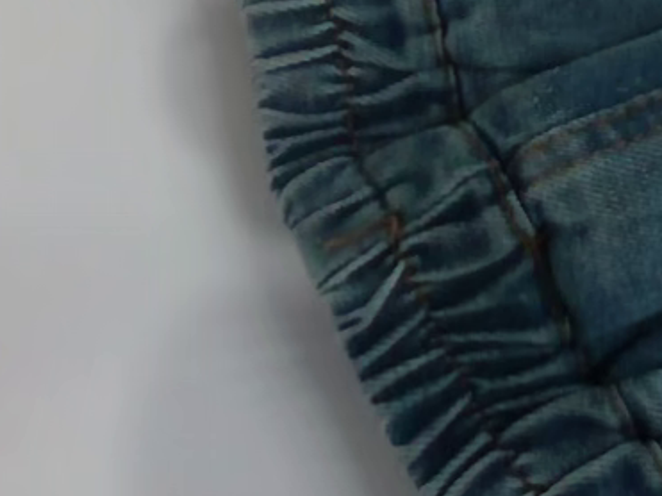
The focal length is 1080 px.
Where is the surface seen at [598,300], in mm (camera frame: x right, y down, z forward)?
(58, 11, 234)

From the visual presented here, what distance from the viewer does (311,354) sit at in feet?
0.786

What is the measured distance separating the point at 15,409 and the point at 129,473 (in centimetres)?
2.8

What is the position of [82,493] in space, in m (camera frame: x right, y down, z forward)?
(-0.052, 0.052, 0.233)

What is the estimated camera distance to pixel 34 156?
0.248m

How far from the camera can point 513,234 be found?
0.235 m

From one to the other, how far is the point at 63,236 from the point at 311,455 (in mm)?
74

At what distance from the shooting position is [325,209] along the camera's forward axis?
0.239m

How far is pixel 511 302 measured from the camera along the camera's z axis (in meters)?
0.234

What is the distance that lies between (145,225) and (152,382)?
0.115 feet

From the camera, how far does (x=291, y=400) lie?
0.779ft

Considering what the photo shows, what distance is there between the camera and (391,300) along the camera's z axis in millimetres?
234

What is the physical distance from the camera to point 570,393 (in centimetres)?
23.3

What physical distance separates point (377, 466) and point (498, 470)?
2.6cm
